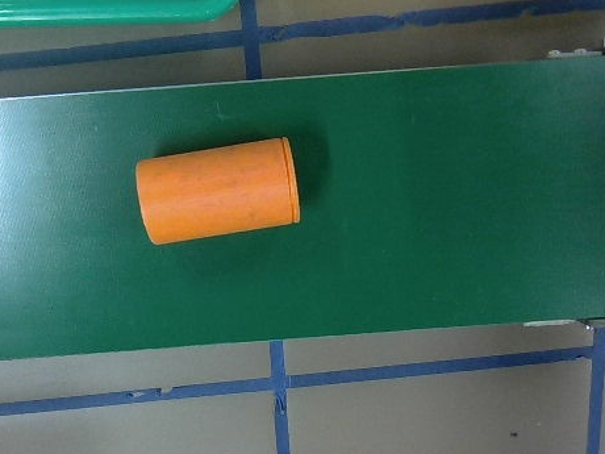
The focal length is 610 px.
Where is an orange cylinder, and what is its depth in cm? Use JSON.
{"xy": [238, 187], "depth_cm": 31.6}
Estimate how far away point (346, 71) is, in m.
0.397
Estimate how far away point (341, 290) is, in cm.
36.0
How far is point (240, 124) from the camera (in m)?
0.340
